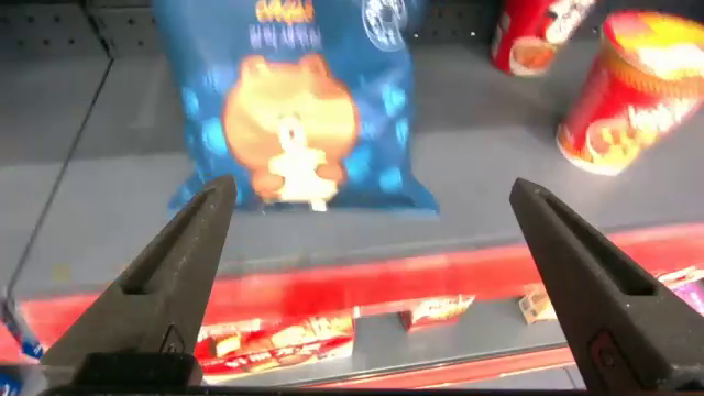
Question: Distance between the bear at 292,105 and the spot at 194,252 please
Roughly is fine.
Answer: Roughly 159 millimeters.

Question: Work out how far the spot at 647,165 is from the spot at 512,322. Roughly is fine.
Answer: Roughly 423 millimeters.

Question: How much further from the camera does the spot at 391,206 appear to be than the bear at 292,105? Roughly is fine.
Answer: Roughly 62 millimeters.

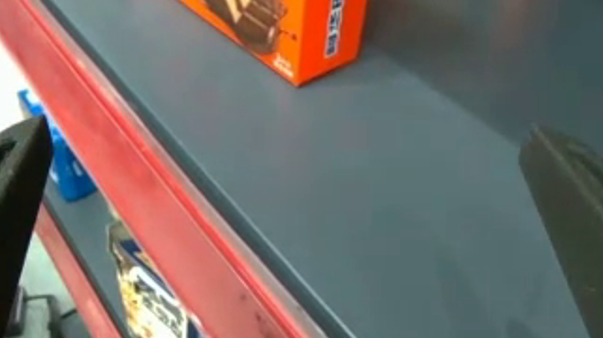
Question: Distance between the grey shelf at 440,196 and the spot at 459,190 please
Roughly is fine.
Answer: Roughly 10 millimeters.

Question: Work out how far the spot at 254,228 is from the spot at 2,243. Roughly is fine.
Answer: Roughly 173 millimeters.

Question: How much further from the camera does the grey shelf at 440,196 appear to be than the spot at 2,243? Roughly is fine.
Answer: Roughly 186 millimeters.

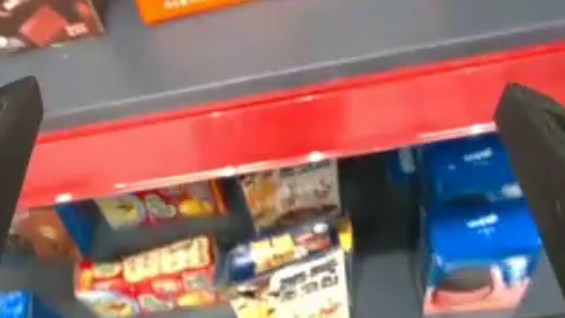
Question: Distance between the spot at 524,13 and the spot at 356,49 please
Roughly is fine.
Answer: Roughly 84 millimeters.

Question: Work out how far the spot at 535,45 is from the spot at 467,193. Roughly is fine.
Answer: Roughly 292 millimeters.

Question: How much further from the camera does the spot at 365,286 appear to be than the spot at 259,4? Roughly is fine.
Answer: Roughly 333 millimeters.

